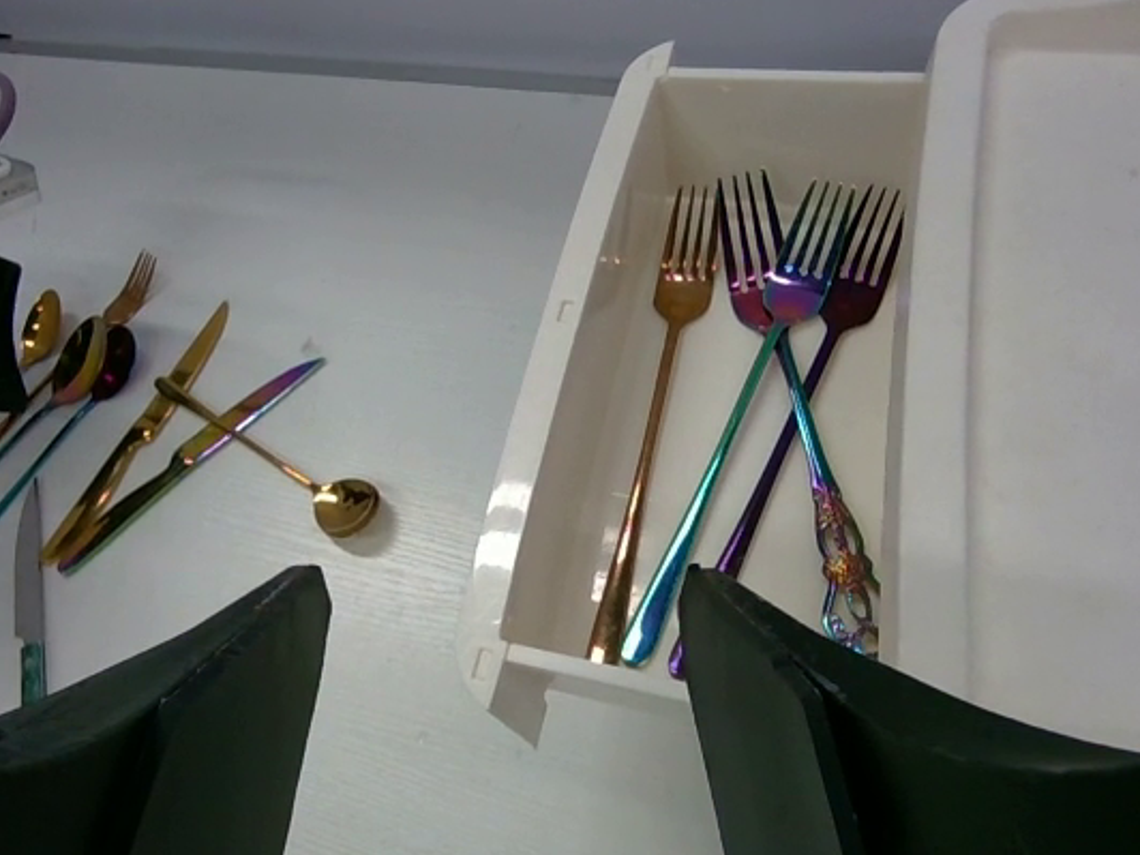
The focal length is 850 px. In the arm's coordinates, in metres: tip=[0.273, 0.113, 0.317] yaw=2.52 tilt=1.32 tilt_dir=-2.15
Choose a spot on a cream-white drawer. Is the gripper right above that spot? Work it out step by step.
Cream-white drawer: at (560, 363)
Where the gripper would land: (608, 780)
Error right in the picture ~ 0.003 m
Error up in the picture ~ 0.109 m
Picture right, in the arm's axes = (cos(yaw), sin(yaw)) = (cos(2.52), sin(2.52)) = (-0.813, 0.582)
Picture up, in the arm's axes = (-sin(yaw), cos(yaw)) = (-0.582, -0.813)
Move = error right * picture right + error up * picture up = 0.003 * (-0.813, 0.582) + 0.109 * (-0.582, -0.813) = (-0.066, -0.087) m
Target = tip + move = (0.273, 0.113) + (-0.066, -0.087) = (0.207, 0.026) m
Distance to move = sqrt((-0.066)**2 + (-0.087)**2) = 0.109 m
Lined up (within 0.02 m)? 0.109 >= 0.02, so no
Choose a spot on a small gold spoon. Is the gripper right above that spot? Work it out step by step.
Small gold spoon: at (341, 508)
Where the gripper would land: (608, 780)
Error right in the picture ~ -0.148 m
Error up in the picture ~ 0.152 m
Picture right, in the arm's axes = (cos(yaw), sin(yaw)) = (cos(2.52), sin(2.52)) = (-0.813, 0.582)
Picture up, in the arm's axes = (-sin(yaw), cos(yaw)) = (-0.582, -0.813)
Move = error right * picture right + error up * picture up = -0.148 * (-0.813, 0.582) + 0.152 * (-0.582, -0.813) = (0.032, -0.210) m
Target = tip + move = (0.273, 0.113) + (0.032, -0.210) = (0.305, -0.097) m
Distance to move = sqrt(0.032**2 + (-0.210)**2) = 0.212 m
Lined up (within 0.02 m)? 0.212 >= 0.02, so no
